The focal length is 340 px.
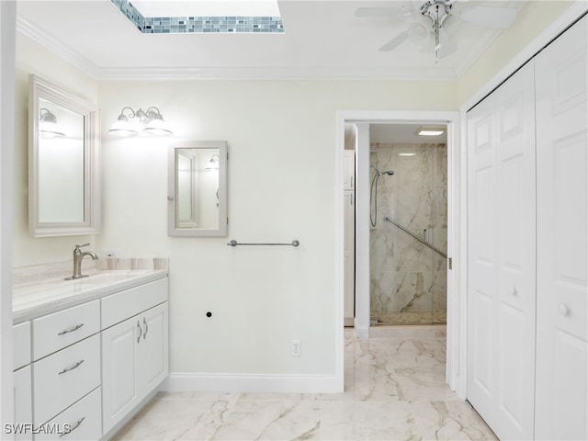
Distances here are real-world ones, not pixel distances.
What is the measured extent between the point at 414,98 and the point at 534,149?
3.60 feet

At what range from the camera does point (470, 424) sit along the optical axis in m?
2.10

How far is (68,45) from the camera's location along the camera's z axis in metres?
2.19

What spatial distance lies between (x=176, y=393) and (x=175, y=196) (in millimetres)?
1442

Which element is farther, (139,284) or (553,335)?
(139,284)

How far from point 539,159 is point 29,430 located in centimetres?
247

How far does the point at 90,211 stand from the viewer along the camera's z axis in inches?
94.4

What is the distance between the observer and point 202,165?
8.25 feet

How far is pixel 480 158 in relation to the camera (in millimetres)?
2170

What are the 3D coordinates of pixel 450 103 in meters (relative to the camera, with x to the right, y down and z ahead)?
(1.16, -0.87, 2.51)

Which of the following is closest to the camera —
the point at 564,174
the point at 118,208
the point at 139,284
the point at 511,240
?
the point at 564,174

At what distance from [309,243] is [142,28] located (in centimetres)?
175

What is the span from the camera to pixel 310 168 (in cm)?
250

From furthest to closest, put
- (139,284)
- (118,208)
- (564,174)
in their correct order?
(118,208) → (139,284) → (564,174)

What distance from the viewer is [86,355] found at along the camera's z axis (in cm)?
170

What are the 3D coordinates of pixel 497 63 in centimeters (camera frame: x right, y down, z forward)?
(118, -91, 196)

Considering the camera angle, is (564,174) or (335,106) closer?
(564,174)

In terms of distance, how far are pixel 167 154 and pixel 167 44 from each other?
737 mm

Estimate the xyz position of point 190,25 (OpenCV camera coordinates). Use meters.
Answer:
(-0.62, -1.18, 2.04)

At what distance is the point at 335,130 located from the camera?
2.50 metres

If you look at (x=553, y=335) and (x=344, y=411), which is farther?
(x=344, y=411)

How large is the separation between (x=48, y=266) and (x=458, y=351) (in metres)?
2.83

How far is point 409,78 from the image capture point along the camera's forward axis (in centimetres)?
249
